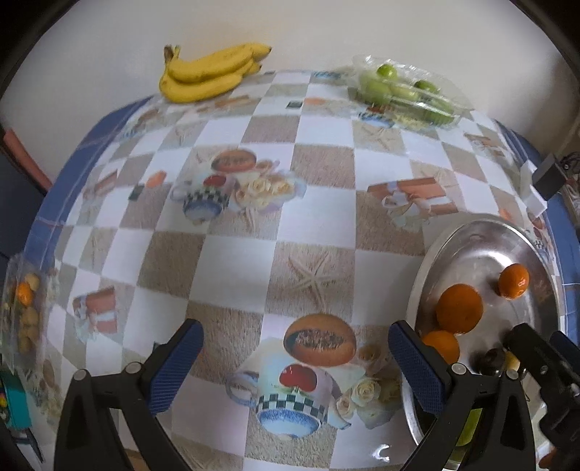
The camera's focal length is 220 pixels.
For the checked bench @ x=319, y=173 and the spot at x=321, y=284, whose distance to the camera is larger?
The farther one is the checked bench @ x=319, y=173.
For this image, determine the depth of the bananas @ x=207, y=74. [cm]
26.4 cm.
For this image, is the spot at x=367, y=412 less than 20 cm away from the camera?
yes
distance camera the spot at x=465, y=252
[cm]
It's roughly 16.3 cm from the lens.
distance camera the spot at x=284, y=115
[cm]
I'd estimate 25.6 cm.
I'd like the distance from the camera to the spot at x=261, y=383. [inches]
Roughly 5.6 in from the viewpoint.
